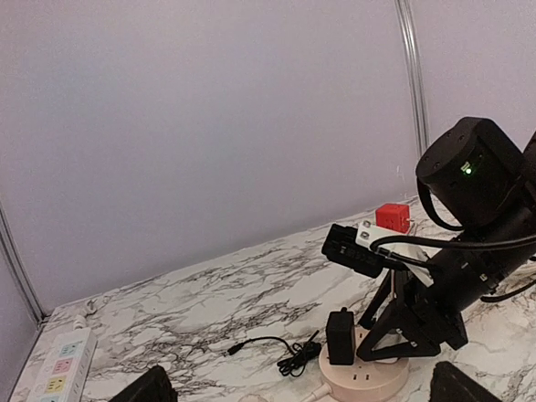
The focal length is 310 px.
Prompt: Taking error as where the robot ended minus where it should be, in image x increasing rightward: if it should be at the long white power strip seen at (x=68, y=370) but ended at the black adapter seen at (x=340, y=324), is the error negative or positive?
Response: positive

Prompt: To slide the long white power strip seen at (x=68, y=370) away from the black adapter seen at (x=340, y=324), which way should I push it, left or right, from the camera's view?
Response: left

